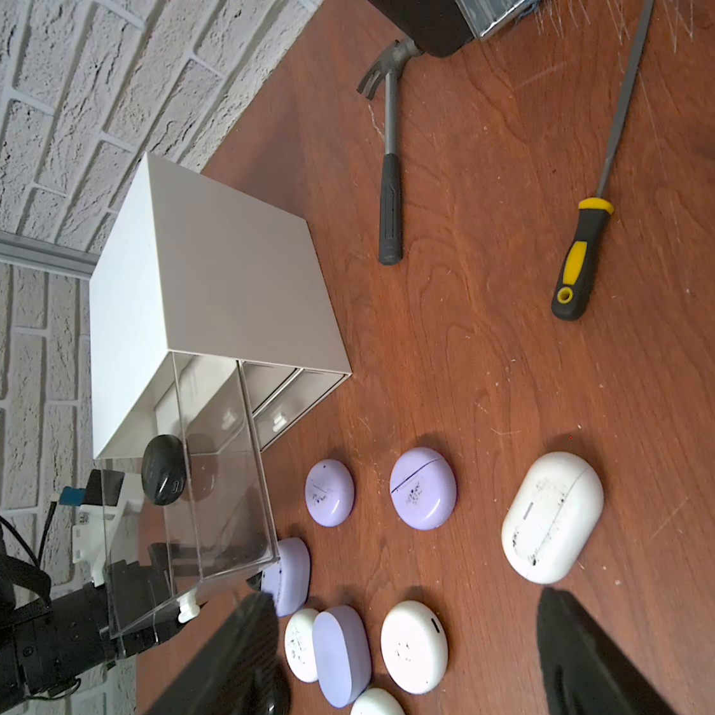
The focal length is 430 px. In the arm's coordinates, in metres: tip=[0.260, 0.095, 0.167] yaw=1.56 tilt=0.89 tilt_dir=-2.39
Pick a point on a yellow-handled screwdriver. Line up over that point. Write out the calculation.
Yellow-handled screwdriver: pixel (576, 279)
Going straight down, the gripper lands at: (618, 518)
Offset right in the picture ≈ -0.010 m
Offset up in the picture ≈ 0.115 m
Picture right, in the arm's axes = (cos(yaw), sin(yaw)) = (cos(1.56), sin(1.56)) = (0.011, 1.000)
Picture up, in the arm's axes = (-sin(yaw), cos(yaw)) = (-1.000, 0.011)
Move = offset right × picture right + offset up × picture up = -0.010 × (0.011, 1.000) + 0.115 × (-1.000, 0.011) = (-0.115, -0.009) m
Target = tip + move = (0.260, 0.095) + (-0.115, -0.009) = (0.145, 0.086) m
Length of the move = √((-0.115)² + (-0.009)²) = 0.115 m
Lined up before the move (within 0.02 m)? 0.115 ≥ 0.02, so no
